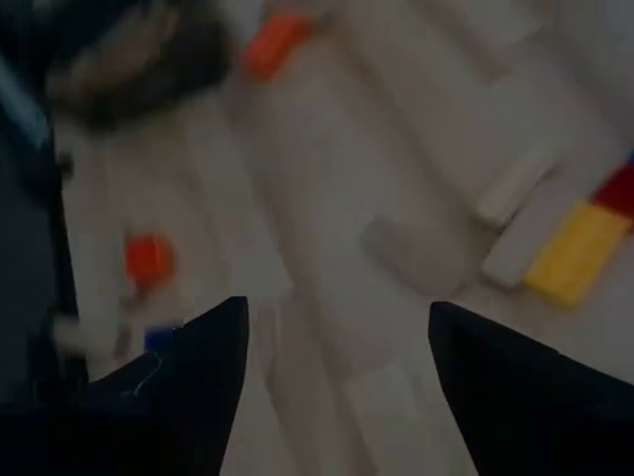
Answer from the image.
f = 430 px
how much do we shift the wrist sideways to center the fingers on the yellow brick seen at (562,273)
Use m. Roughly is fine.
right by 0.15 m

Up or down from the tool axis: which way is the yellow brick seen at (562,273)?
down

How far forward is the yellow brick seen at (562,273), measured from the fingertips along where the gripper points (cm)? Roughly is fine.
14 cm

